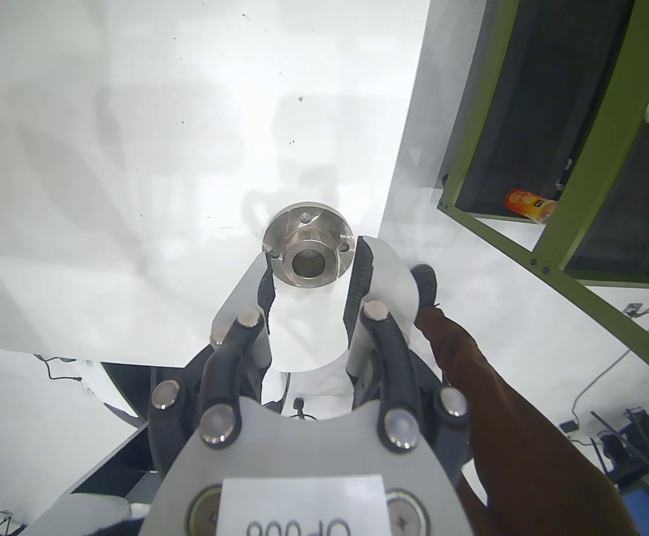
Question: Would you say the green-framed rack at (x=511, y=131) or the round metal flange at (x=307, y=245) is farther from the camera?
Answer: green-framed rack

